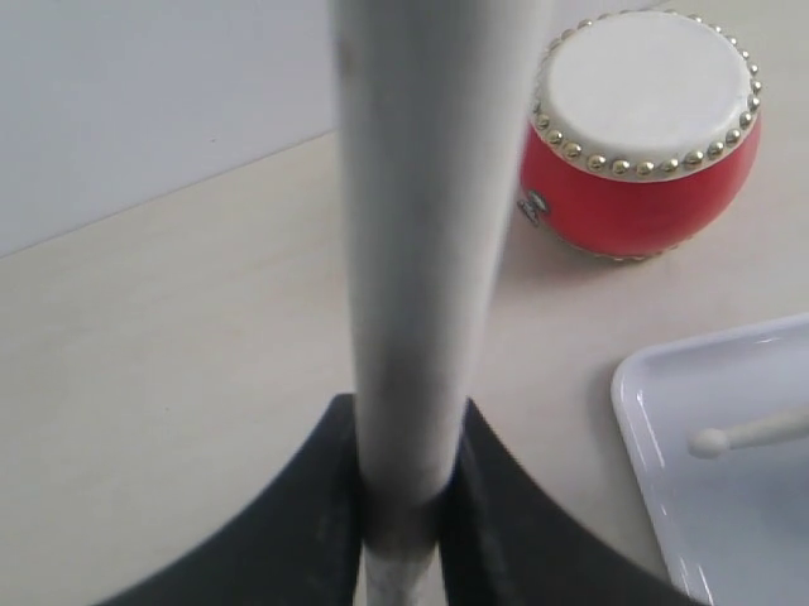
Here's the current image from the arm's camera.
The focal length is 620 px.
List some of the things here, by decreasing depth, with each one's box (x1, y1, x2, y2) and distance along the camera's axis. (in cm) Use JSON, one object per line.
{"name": "red drum", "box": [518, 11, 761, 259], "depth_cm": 33.5}
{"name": "white tray", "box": [612, 314, 809, 606], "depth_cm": 33.1}

